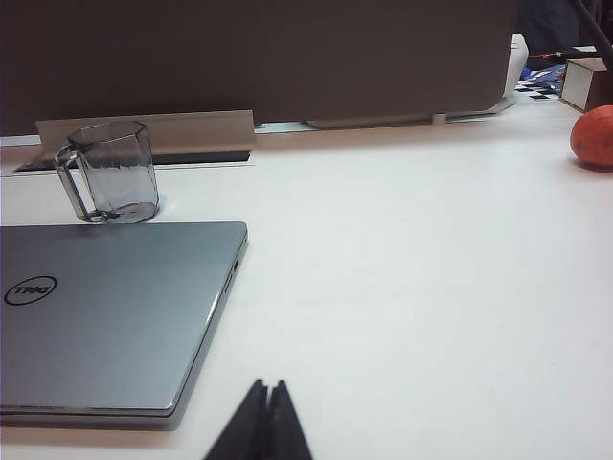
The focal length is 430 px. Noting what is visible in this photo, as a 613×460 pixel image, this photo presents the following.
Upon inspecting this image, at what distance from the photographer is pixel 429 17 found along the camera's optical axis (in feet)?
2.158

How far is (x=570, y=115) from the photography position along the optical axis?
2.507 ft

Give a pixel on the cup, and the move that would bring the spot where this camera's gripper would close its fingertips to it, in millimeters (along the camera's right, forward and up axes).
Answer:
[116, 172], offset (-200, 370, 97)

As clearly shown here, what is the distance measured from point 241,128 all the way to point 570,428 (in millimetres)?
620

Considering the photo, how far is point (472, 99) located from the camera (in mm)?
729

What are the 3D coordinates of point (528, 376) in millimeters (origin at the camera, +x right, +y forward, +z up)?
(141, 285, -96)

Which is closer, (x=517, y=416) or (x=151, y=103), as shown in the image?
(x=517, y=416)

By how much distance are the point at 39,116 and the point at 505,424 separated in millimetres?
843

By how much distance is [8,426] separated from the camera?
0.898 ft

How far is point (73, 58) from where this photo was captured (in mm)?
709

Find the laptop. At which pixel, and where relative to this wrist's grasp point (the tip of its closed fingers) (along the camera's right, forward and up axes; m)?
(104, 306), offset (-0.154, 0.249, -0.024)

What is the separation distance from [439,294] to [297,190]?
10.11 inches

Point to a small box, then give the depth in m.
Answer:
(583,80), 0.758 m

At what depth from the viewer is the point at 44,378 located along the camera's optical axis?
28.4 cm

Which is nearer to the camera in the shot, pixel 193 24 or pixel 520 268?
pixel 520 268

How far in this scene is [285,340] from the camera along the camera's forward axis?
326 millimetres

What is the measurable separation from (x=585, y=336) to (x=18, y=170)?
783mm

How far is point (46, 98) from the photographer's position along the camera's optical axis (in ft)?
2.455

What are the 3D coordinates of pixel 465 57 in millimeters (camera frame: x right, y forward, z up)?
(243, 692, 270)

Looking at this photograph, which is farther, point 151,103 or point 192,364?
point 151,103
